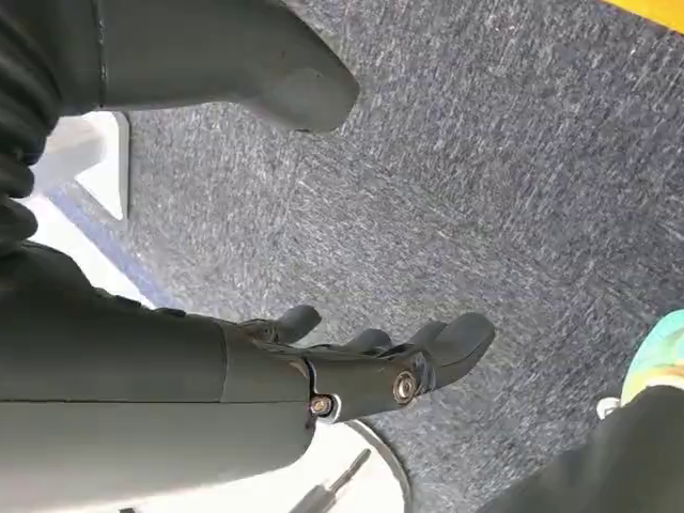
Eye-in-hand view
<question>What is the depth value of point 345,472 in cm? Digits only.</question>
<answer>103.6</answer>
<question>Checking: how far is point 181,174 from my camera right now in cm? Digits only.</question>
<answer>106.7</answer>
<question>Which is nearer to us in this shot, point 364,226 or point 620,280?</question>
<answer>point 620,280</answer>
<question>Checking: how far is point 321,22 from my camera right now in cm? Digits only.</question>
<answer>69.4</answer>
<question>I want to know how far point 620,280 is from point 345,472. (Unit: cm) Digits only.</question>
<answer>73.8</answer>
